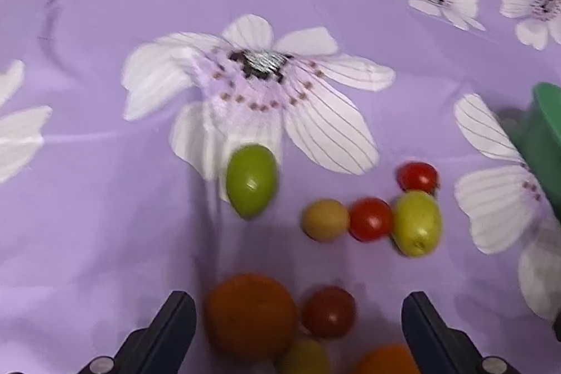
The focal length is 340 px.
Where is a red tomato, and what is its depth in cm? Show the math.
Position in the image: (369, 214)
Opposite edges: (370, 197), (370, 241)
Size in the image = 241 - 197 = 44 px
True size ≈ 2.6 cm
Distance from the camera = focal length · true size / size in the image = 340 · 2.6 / 44 = 20.1 cm
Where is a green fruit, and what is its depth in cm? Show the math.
Position in the image: (251, 177)
Opposite edges: (252, 144), (252, 218)
Size in the image = 218 - 144 = 74 px
True size ≈ 4.3 cm
Distance from the camera = focal length · true size / size in the image = 340 · 4.3 / 74 = 19.8 cm
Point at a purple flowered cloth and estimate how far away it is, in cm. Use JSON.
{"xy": [183, 6], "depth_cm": 31.4}
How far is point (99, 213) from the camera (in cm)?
17.9
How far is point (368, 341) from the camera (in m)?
0.176
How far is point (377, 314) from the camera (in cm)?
18.7
